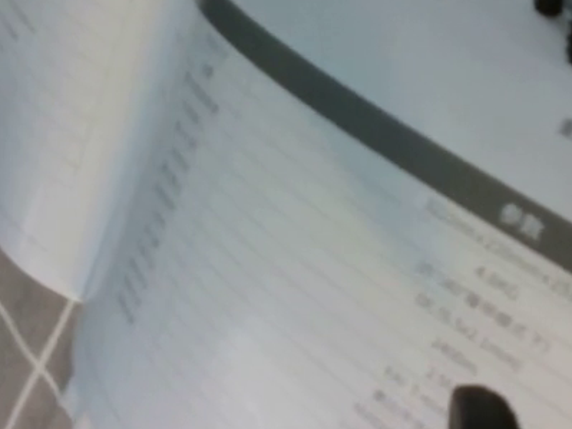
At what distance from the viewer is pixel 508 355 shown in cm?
15.2

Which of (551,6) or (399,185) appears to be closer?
(551,6)

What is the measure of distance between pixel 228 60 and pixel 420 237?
61 millimetres

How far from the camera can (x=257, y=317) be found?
18.5 centimetres

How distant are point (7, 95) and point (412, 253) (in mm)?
162

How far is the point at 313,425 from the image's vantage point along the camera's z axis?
0.583 feet

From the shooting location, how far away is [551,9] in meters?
0.14

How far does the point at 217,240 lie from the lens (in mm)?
192

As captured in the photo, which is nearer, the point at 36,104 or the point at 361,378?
the point at 361,378

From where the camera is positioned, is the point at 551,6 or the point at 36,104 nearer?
the point at 551,6

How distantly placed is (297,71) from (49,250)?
13.0 centimetres

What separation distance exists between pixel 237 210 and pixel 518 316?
0.215 feet

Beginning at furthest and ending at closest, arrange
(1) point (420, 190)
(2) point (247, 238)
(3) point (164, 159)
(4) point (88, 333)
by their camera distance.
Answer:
1. (4) point (88, 333)
2. (3) point (164, 159)
3. (2) point (247, 238)
4. (1) point (420, 190)

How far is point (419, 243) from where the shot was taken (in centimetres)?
15.9

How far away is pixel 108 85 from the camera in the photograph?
248mm

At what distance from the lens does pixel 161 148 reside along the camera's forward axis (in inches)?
8.40

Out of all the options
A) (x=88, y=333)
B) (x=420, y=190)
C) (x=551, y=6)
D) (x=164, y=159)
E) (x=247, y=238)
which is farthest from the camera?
(x=88, y=333)

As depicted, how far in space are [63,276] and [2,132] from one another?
0.163 ft

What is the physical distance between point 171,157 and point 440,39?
7.9cm

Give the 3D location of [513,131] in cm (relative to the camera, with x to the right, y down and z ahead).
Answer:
(3.8, -1.4, 14.6)

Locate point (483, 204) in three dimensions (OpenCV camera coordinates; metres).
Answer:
(0.034, -0.002, 0.151)

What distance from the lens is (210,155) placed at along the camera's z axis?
0.19 metres

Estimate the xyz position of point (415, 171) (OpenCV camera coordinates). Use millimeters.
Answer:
(23, -8, 157)
